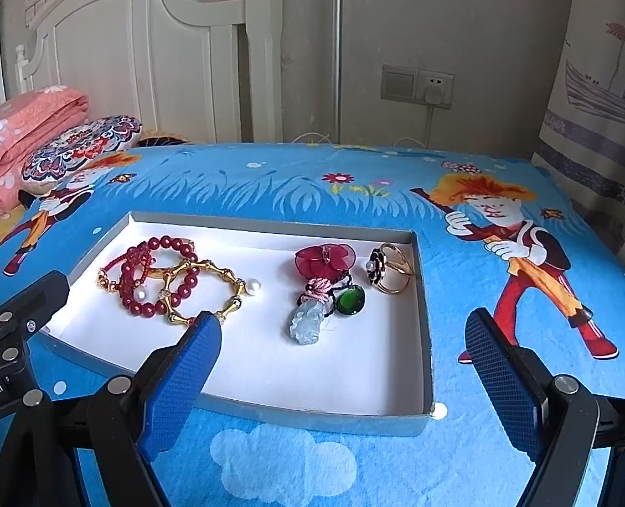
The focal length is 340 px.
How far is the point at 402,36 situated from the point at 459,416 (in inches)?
30.39

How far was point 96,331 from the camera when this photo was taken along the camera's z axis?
234mm

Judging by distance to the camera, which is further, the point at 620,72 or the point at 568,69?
the point at 568,69

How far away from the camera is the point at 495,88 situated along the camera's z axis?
2.119ft

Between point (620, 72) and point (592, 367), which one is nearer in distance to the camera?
point (592, 367)

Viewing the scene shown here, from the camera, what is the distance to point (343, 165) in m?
0.468

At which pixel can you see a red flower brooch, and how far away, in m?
(323,259), 0.269 m

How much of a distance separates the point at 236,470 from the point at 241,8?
89.0 centimetres

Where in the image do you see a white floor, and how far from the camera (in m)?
(342, 369), 0.213 m

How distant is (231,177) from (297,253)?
22.1 centimetres

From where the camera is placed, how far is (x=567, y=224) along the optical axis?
341 mm

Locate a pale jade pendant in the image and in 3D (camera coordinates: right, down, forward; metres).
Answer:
[306, 322], at (-0.004, 0.047, 0.231)

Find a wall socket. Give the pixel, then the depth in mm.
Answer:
(417,84), 708 mm

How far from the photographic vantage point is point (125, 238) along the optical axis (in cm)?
31.4

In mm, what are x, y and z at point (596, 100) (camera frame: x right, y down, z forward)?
(434, -229, 349)

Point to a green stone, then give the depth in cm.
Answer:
(351, 300), 25.4 cm

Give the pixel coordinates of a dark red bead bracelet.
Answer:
[165, 275]

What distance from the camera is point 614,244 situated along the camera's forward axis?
0.394m

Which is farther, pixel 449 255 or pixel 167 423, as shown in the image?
pixel 449 255

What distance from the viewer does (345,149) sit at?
1.673 ft

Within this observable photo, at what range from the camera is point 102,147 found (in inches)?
25.92

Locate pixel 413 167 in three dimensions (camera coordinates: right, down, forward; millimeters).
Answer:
(144, -123, 464)

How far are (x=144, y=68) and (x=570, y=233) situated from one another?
113.9 centimetres
